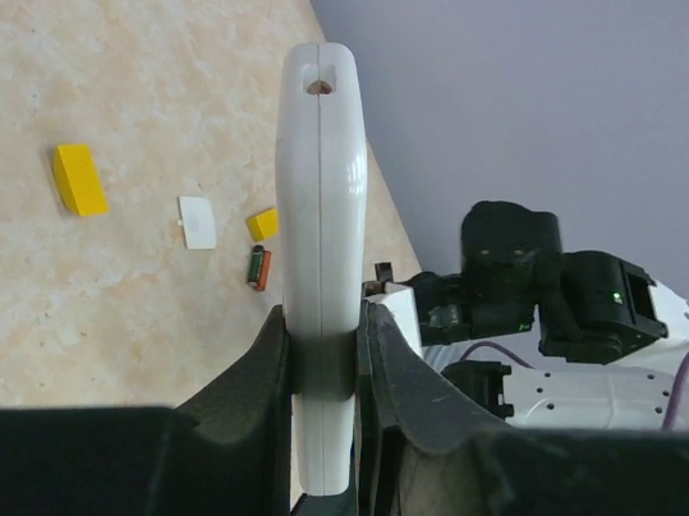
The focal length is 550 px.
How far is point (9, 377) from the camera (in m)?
0.34
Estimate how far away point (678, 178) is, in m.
0.73
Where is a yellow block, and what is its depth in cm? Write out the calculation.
Location: (74, 166)
Endpoints: (66, 144), (88, 215)
Apparent span = √((88 − 66)² + (215 − 144)²) = 74 px
Actual span ≈ 5.3 cm
Distance = focal length × actual span ÷ apparent span = 550 × 5.3 ÷ 74 = 39.4 cm
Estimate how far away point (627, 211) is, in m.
0.77
